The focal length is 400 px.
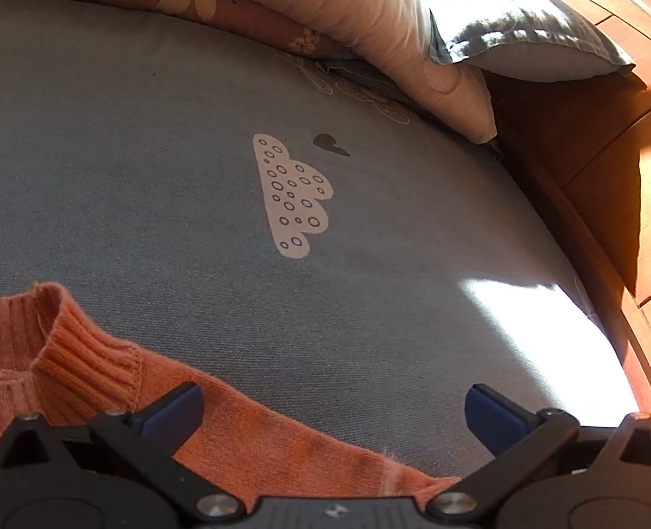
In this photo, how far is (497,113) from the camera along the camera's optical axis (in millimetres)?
762

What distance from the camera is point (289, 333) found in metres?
0.224

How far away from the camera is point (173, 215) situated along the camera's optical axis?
9.20 inches

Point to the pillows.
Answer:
[519,34]

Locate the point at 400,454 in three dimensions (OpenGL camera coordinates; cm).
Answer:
(4.3, -10.8, -20.9)

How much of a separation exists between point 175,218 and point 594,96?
0.754 metres

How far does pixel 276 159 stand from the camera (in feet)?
1.064

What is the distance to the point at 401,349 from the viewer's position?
26.3 centimetres

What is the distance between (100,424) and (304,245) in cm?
20.8

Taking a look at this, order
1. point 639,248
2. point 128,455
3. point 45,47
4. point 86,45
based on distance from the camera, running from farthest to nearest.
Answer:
point 639,248 > point 86,45 > point 45,47 > point 128,455

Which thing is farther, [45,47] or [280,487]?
[45,47]

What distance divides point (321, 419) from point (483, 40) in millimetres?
549

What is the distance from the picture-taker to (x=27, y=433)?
0.224 ft

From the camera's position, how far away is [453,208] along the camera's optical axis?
0.457 meters

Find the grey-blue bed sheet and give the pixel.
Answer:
(124,170)

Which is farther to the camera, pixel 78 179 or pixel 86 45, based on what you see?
pixel 86 45

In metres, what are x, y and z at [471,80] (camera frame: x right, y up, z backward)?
(0.232, 0.301, -0.576)

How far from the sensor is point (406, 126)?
556 millimetres

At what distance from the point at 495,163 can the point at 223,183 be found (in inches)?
23.60
